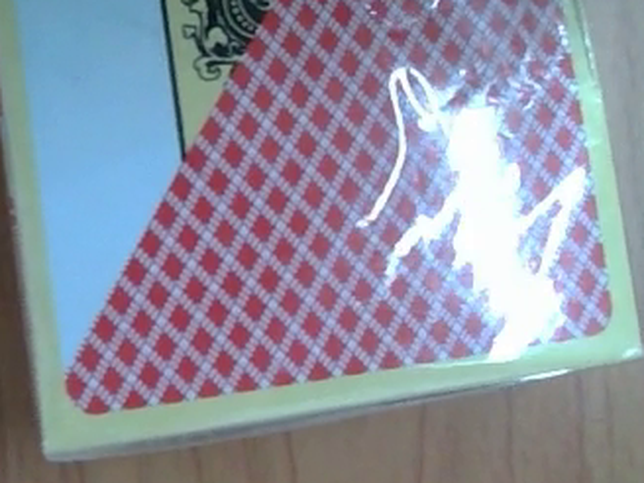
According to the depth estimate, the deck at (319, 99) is 77 millimeters from the camera.
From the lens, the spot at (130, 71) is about 74 millimeters away.
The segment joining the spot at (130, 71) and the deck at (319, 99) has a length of 19 millimeters.
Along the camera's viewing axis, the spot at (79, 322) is 72 millimeters out.
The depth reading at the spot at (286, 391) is 76 millimeters.
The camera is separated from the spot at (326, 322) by 76 millimeters.
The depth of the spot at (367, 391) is 77 millimeters.
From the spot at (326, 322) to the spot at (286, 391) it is 8 millimeters.
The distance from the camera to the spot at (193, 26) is 75 millimeters.
